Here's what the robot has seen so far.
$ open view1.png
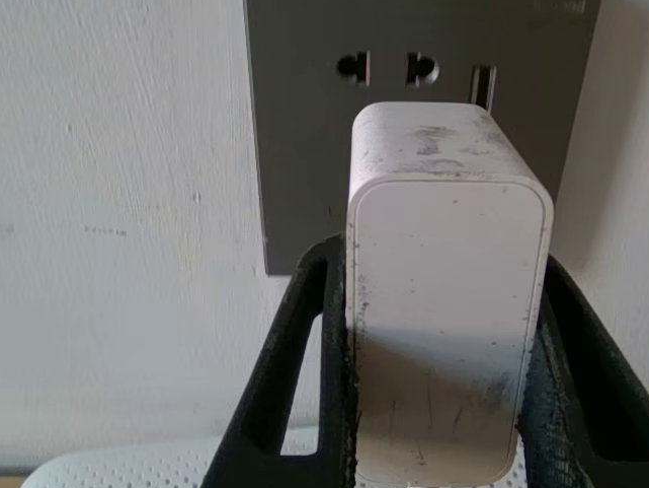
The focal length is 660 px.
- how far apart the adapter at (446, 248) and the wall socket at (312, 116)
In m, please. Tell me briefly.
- Around 0.098 m, point to point.
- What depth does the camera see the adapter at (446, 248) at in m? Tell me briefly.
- Around 0.094 m.
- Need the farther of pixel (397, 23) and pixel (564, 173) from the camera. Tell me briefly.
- It would be pixel (564, 173).
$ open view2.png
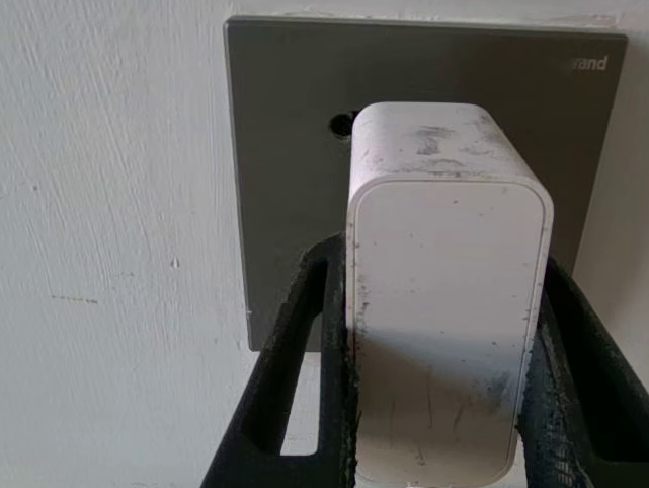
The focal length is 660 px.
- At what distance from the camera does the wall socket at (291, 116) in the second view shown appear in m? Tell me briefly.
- 0.157 m, roughly.
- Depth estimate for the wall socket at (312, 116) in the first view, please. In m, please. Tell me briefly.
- About 0.184 m from the camera.
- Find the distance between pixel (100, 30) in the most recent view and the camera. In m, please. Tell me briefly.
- Around 0.159 m.
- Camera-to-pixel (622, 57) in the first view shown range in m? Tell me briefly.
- It's roughly 0.182 m from the lens.
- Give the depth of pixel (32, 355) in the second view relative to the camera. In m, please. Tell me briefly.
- It's 0.202 m away.
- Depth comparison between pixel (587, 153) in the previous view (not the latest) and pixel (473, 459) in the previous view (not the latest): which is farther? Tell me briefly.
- Pixel (587, 153) in the previous view (not the latest) is further.
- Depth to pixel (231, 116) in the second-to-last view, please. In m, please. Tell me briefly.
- Pixel (231, 116) in the second-to-last view sits about 0.193 m away.
